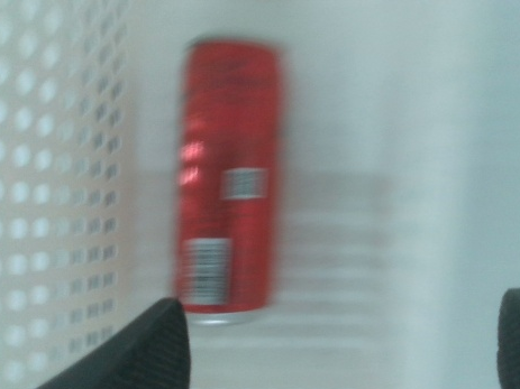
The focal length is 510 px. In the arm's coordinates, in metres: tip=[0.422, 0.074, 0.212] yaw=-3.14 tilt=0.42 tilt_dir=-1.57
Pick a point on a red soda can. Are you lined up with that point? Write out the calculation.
Red soda can: at (227, 177)
Spot straight below the gripper: (338, 262)
Gap right in the picture ~ -0.053 m
Gap up in the picture ~ 0.049 m
Picture right, in the arm's axes = (cos(yaw), sin(yaw)) = (cos(-3.14), sin(-3.14)) = (-1.000, -0.002)
Picture up, in the arm's axes = (-sin(yaw), cos(yaw)) = (0.002, -1.000)
Move = gap right * picture right + gap up * picture up = -0.053 * (-1.000, -0.002) + 0.049 * (0.002, -1.000) = (0.053, -0.049) m
New position = tip + move = (0.422, 0.074) + (0.053, -0.049) = (0.475, 0.025) m
Distance to move = sqrt(0.053**2 + (-0.049)**2) = 0.072 m
Lined up (within 0.02 m)? 0.072 >= 0.02, so no
